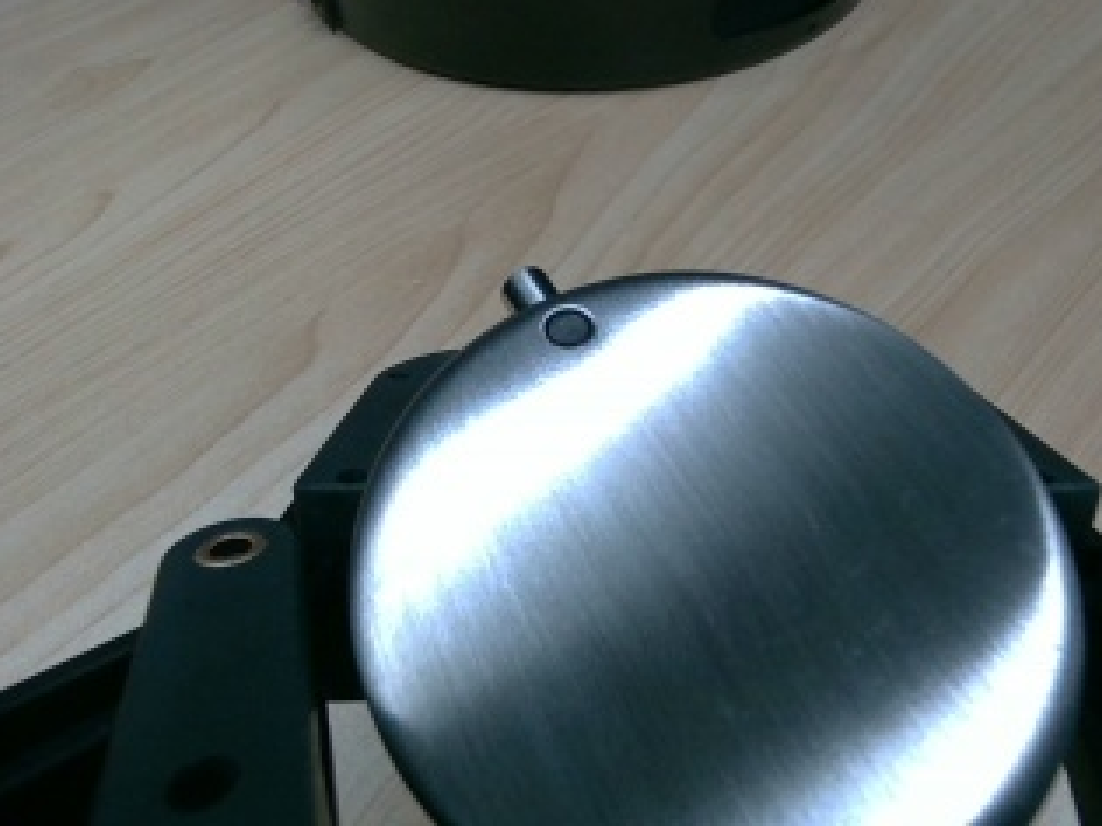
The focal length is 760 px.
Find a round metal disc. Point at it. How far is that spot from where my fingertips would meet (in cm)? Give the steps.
Where the fingertips would meet: at (659, 456), depth ~ 11.4 cm
Round metal disc: at (715, 600), depth ~ 6.6 cm
Ahead = object depth - fingertip depth = 6.6 - 11.4 = -4.8 cm
Right of the fingertips ~ 0.1 cm
Down from the fingertips ~ 0.9 cm
Straight-line distance = sqrt(ahead**2 + right**2 + down**2) = sqrt((-4.8)**2 + 0.1**2 + 0.9**2) = 4.9 cm
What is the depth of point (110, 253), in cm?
22.6
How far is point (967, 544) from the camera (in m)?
0.068
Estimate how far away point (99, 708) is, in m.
0.071
